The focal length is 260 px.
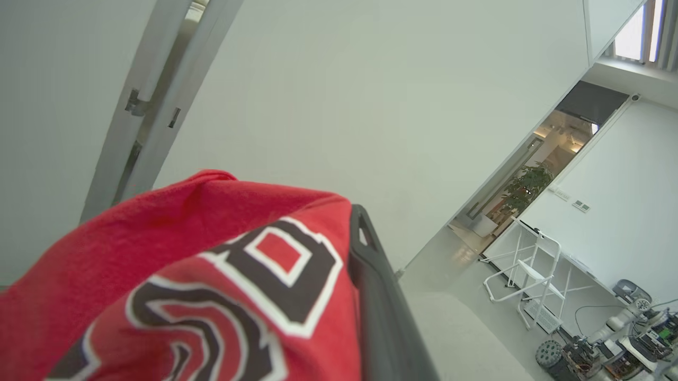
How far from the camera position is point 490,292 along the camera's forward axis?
252.1cm

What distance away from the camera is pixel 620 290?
7.089ft

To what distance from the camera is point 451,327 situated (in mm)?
620

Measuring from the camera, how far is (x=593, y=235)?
252.8 cm

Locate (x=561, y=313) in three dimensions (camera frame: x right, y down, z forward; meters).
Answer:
(2.162, 0.997, 2.458)

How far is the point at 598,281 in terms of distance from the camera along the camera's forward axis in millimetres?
2336

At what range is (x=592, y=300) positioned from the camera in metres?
2.342

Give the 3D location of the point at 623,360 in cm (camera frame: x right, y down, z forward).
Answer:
(156.9, 82.5, 133.1)

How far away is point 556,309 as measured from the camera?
2437mm

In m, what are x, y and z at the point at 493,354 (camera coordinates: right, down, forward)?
(0.375, 0.348, 0.618)

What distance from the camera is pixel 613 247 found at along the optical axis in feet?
7.760

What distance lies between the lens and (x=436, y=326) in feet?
1.913
